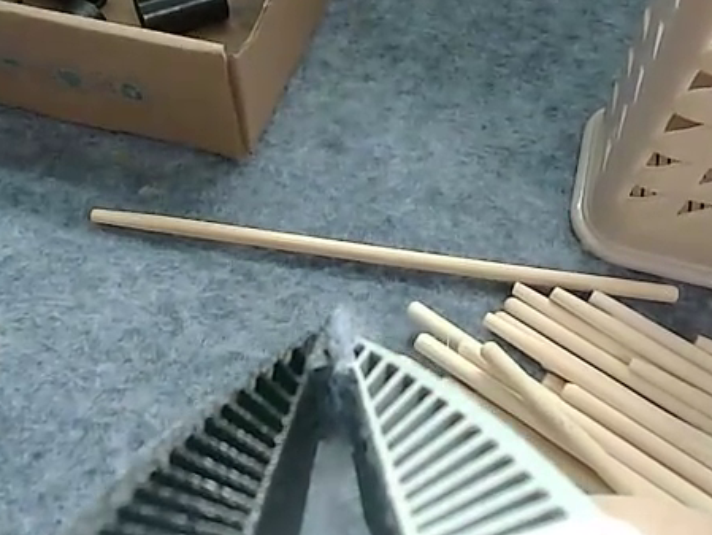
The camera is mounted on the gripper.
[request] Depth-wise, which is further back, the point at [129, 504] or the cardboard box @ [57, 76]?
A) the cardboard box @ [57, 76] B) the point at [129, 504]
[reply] A
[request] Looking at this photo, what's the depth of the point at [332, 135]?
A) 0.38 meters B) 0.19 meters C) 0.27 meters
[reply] C
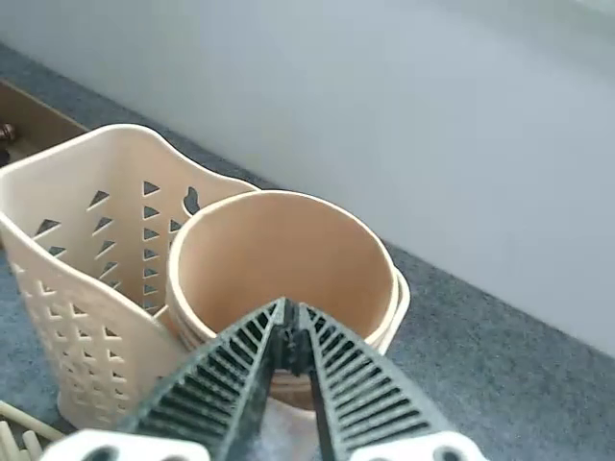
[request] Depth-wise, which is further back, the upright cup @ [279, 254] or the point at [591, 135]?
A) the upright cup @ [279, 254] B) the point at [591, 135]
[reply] B
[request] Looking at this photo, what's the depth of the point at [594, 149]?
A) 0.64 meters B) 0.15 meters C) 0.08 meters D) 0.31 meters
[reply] D
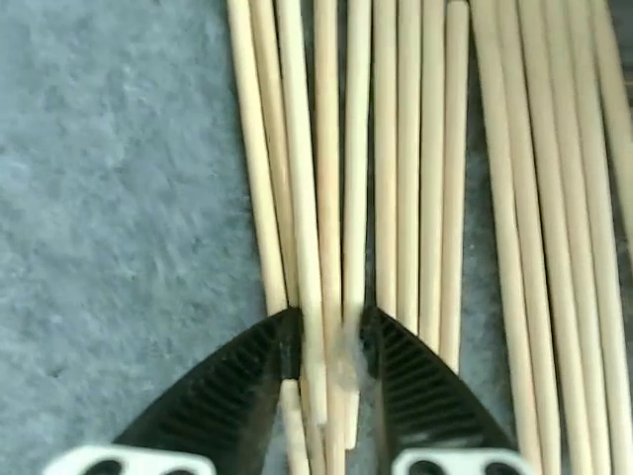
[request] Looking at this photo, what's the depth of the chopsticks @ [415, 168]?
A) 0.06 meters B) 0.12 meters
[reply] B
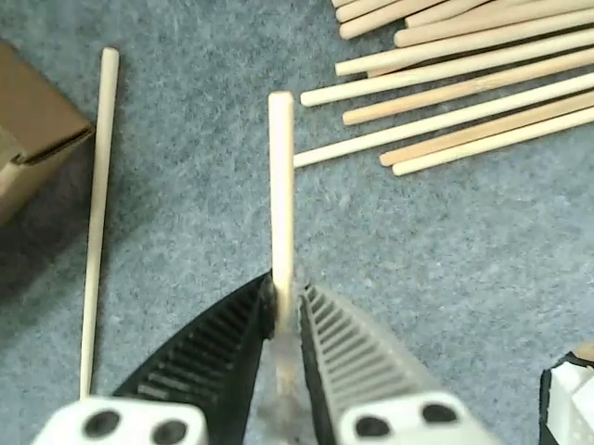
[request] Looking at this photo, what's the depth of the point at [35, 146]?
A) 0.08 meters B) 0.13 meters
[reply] B
